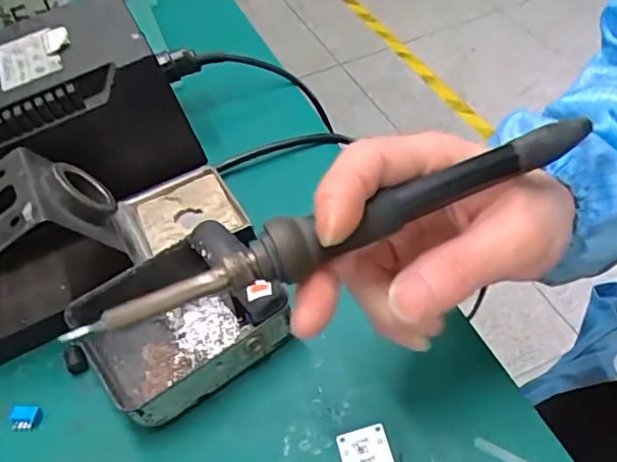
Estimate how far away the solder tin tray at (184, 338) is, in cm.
29.2
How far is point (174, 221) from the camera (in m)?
0.339
